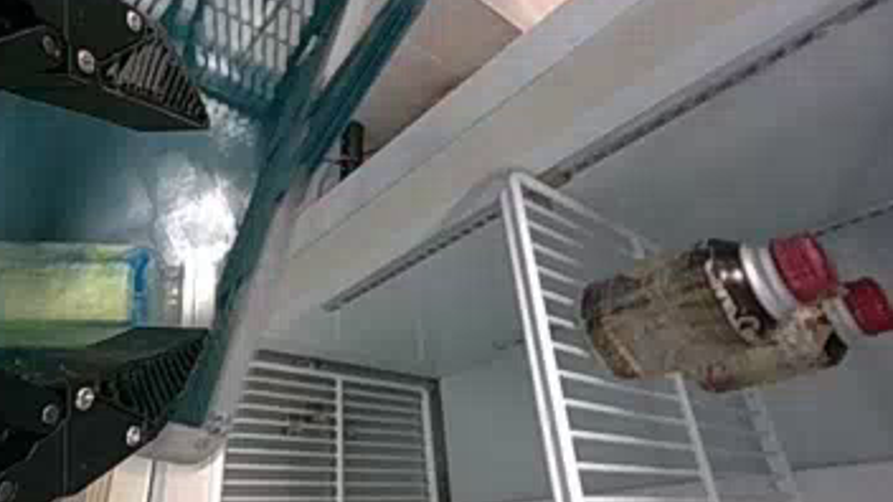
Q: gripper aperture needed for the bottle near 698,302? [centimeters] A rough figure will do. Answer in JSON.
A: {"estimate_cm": 6}
